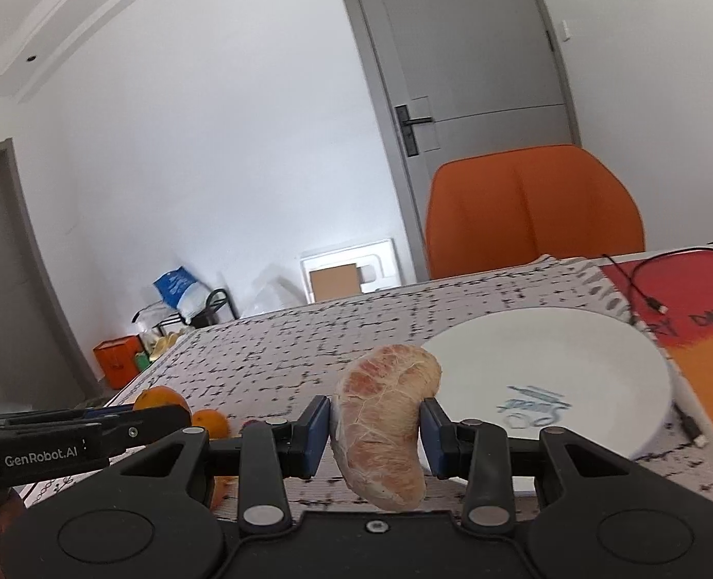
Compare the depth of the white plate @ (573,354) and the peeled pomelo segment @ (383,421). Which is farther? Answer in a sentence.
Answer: In terms of distance to the camera, between the white plate @ (573,354) and the peeled pomelo segment @ (383,421) the larger belongs to the white plate.
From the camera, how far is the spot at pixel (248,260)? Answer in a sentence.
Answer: The range from the camera to the spot at pixel (248,260) is 197.3 centimetres.
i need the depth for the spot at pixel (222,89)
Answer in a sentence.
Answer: From the viewpoint of this photo, the spot at pixel (222,89) is 166.0 centimetres away.
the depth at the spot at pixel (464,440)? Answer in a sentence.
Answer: From the viewpoint of this photo, the spot at pixel (464,440) is 9.4 centimetres away.
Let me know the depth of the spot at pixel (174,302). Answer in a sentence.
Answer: Along the camera's viewing axis, the spot at pixel (174,302) is 188.1 centimetres out.
